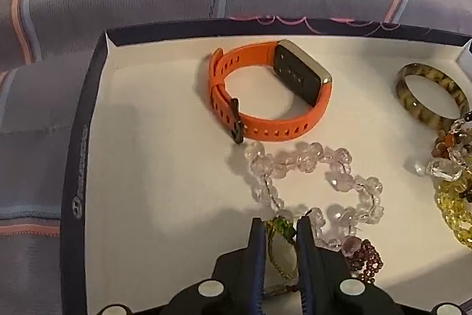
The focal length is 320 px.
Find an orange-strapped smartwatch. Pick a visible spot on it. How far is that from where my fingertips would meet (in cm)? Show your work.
Where the fingertips would meet: pixel (278, 230), depth ≈ 13.1 cm
Orange-strapped smartwatch: pixel (297, 70), depth ≈ 17.7 cm
Forward = object depth − fingertip depth = 17.7 − 13.1 = 4.6 cm
Right of the fingertips ≈ 1.1 cm
Down from the fingertips ≈ -7.9 cm
Distance = √(forward² + right² + down²) = √(4.6² + 1.1² + (-7.9)²) = 9.2 cm
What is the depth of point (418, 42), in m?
0.228
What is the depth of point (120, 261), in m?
0.114
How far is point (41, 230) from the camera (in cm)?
11.4
